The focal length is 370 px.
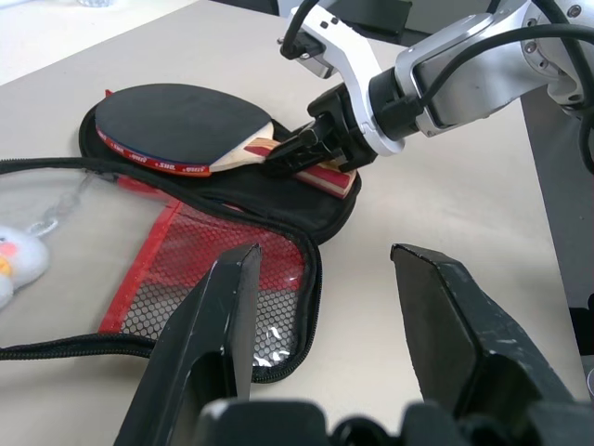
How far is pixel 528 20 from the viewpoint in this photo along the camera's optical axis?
20.4cm

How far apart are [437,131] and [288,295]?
151 millimetres

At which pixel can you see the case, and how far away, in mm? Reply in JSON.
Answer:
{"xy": [231, 201], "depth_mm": 292}

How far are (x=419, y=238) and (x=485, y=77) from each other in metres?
0.15

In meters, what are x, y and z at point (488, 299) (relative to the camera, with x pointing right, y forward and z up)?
(0.037, 0.071, -0.015)

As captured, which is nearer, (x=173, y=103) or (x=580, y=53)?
(x=580, y=53)

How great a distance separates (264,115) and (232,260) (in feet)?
1.03

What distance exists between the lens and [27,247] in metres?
0.23

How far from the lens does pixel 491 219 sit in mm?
359

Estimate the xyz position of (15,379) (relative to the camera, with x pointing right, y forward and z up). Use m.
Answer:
(-0.145, 0.185, -0.080)

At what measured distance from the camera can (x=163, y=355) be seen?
0.203ft

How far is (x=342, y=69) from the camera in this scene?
250 millimetres

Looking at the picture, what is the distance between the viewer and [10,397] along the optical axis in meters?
0.18

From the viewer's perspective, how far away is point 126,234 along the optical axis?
10.53 inches

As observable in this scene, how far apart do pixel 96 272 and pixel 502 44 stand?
0.923ft

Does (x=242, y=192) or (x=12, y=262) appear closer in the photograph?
(x=12, y=262)

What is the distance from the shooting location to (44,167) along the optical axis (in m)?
0.30

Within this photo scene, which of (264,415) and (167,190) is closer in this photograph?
(264,415)
